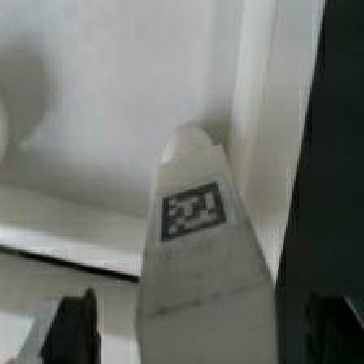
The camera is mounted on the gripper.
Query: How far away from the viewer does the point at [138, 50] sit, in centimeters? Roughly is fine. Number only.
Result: 13
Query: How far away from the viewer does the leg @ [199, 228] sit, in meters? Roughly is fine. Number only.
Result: 0.08
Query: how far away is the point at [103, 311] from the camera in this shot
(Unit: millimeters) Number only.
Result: 140
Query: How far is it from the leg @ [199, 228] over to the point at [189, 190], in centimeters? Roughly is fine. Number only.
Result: 2
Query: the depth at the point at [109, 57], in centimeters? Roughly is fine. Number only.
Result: 13
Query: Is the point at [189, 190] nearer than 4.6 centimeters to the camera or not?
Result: no
